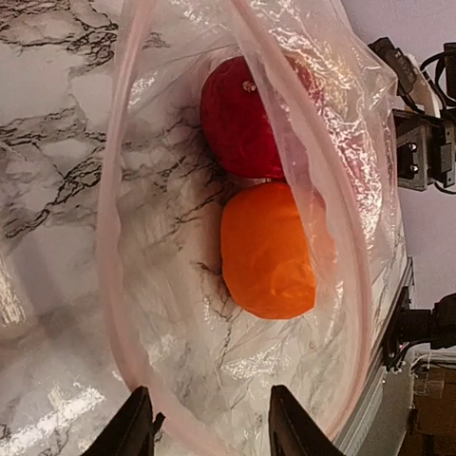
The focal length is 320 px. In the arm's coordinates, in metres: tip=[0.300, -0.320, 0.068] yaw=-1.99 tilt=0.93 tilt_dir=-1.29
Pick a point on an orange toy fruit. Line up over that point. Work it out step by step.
Orange toy fruit: pixel (269, 275)
Going straight down, the gripper lands at: (117, 361)
Error right in the image ≈ 0.068 m
Error up in the image ≈ 0.039 m
Image right, in the arm's axes = (cos(yaw), sin(yaw)) = (cos(-1.99), sin(-1.99)) = (-0.407, -0.913)
Image up, in the arm's axes = (-sin(yaw), cos(yaw)) = (0.913, -0.407)
Move = error right * image right + error up * image up = 0.068 * (-0.407, -0.913) + 0.039 * (0.913, -0.407) = (0.008, -0.078) m
Goal = tip + move = (0.300, -0.320) + (0.008, -0.078) = (0.308, -0.398) m
Length of the move = sqrt(0.008^2 + (-0.078)^2) = 0.078 m
Lined up to begin with (within 0.02 m)? 0.078 >= 0.02, so no
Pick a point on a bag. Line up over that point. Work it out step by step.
Bag: pixel (209, 360)
Going straight down, the gripper lands at: (117, 361)
Error right in the image ≈ 0.060 m
Error up in the image ≈ -0.011 m
Image right, in the arm's axes = (cos(yaw), sin(yaw)) = (cos(-1.99), sin(-1.99)) = (-0.407, -0.913)
Image up, in the arm's axes = (-sin(yaw), cos(yaw)) = (0.913, -0.407)
Move = error right * image right + error up * image up = 0.060 * (-0.407, -0.913) + (-0.011) * (0.913, -0.407) = (-0.034, -0.050) m
Goal = tip + move = (0.300, -0.320) + (-0.034, -0.050) = (0.266, -0.370) m
Length of the move = sqrt((-0.034)^2 + (-0.050)^2) = 0.060 m
Lined up to begin with (within 0.02 m)? 0.060 >= 0.02, so no
